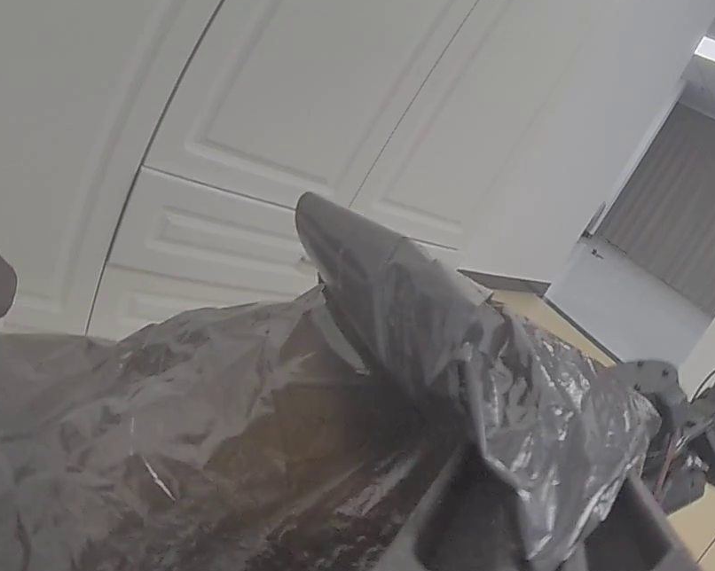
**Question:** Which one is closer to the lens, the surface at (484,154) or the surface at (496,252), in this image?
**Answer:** surface at (484,154)

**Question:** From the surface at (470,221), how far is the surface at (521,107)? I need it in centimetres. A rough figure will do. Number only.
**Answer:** 32

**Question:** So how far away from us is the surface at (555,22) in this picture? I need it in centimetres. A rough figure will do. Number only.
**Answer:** 84

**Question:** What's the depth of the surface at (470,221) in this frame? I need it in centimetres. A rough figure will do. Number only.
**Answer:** 115

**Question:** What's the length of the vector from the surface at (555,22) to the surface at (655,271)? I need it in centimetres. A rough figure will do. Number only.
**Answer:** 524

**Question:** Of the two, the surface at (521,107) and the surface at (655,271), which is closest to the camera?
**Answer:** surface at (521,107)

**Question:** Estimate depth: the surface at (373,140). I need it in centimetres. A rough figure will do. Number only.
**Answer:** 87

